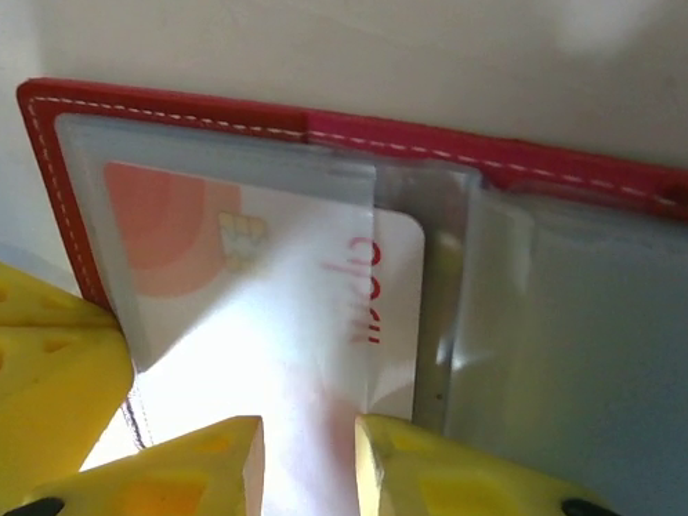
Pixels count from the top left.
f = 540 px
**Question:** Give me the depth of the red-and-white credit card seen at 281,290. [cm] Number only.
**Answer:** 8.5

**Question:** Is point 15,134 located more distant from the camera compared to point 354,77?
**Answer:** yes

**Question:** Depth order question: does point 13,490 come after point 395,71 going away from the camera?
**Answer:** yes

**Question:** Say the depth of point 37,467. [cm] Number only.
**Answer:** 9.4

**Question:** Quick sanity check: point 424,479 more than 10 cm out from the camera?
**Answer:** no

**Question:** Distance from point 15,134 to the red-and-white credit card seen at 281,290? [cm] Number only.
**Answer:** 7.3

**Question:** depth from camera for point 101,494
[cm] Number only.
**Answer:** 6.3

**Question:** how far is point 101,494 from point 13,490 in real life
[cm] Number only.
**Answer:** 4.1

